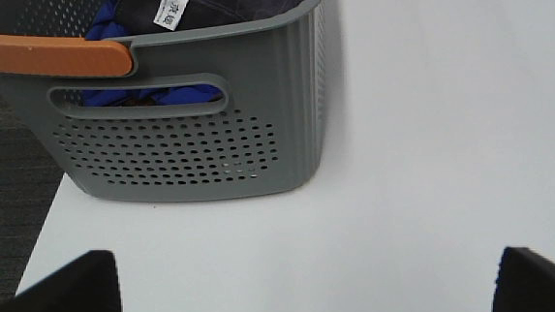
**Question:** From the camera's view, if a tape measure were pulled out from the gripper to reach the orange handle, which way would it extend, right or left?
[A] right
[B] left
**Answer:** B

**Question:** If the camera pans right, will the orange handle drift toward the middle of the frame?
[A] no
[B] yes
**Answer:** A

